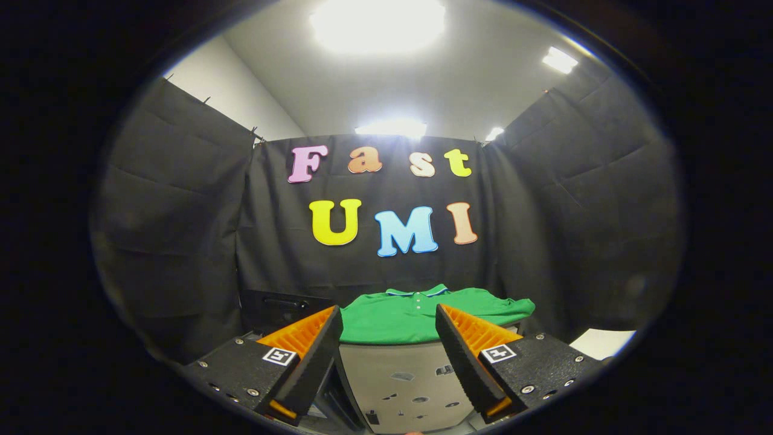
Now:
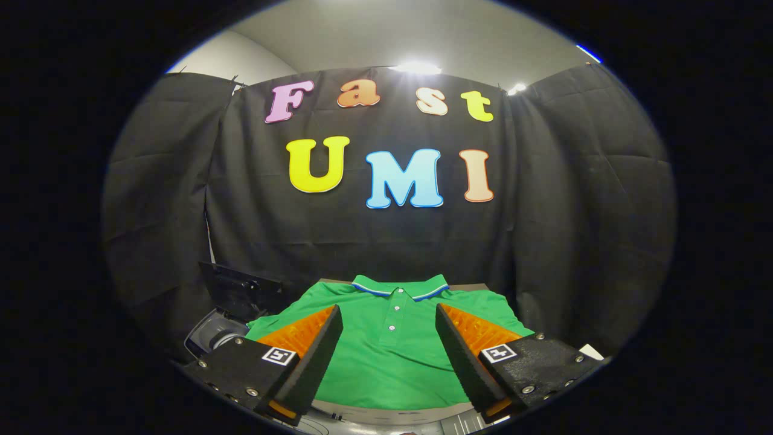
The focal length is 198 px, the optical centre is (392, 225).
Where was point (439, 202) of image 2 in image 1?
[435, 247]
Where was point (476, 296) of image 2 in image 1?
[469, 293]
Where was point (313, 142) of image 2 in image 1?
[331, 204]
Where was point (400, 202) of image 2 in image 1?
[404, 250]
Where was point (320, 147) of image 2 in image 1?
[338, 207]
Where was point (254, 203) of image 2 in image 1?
[282, 250]
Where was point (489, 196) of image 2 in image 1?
[474, 237]
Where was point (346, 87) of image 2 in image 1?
[355, 154]
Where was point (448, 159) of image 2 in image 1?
[438, 213]
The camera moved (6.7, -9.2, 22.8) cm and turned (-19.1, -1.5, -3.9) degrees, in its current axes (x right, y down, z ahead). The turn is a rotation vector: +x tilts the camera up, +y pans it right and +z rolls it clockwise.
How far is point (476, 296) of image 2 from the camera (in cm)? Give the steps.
Same point in image 1: (469, 293)
Lens distortion: too large to triangulate
Depth by eye ≈ 32.8 cm
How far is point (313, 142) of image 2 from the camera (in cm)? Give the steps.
Same point in image 1: (331, 204)
Lens distortion: too large to triangulate
Depth by eye ≈ 85.6 cm
